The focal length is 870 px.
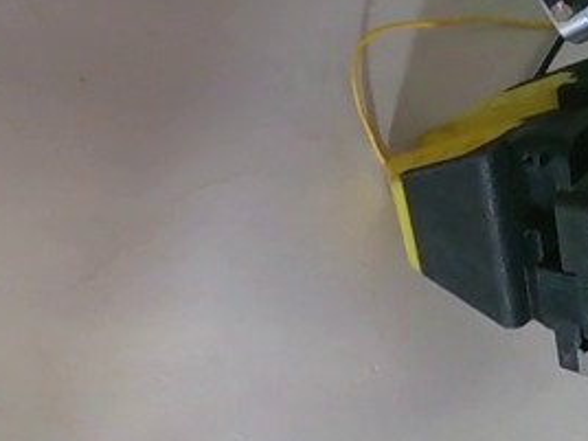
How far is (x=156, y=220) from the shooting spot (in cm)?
25.5

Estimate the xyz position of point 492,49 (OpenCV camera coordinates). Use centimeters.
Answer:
(7.7, -6.7, 34.5)

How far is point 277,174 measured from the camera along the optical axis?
0.922 feet

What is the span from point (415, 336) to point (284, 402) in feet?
0.192

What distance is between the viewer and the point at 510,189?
241 mm

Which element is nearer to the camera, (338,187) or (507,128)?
(507,128)

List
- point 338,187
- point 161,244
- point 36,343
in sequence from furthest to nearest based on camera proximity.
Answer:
point 338,187 > point 161,244 > point 36,343

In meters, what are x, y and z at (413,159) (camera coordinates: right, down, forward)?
(0.039, -0.021, 0.292)

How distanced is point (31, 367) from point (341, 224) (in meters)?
0.114

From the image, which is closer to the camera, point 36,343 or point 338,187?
point 36,343

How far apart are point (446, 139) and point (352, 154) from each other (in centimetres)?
3.2

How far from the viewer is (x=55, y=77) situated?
241mm

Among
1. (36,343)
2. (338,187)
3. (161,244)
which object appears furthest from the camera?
(338,187)

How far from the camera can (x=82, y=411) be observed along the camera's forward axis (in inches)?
9.28

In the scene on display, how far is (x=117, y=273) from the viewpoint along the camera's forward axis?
0.246m

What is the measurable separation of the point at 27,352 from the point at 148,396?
38 mm

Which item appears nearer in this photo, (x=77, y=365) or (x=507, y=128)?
(x=77, y=365)

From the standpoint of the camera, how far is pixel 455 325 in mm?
317

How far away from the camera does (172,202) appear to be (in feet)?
0.847

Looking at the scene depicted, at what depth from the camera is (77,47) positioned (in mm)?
246

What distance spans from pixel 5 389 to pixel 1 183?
5.5 cm

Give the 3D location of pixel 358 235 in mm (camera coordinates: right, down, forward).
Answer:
(21, 5, 297)

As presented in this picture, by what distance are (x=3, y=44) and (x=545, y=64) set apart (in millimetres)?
221
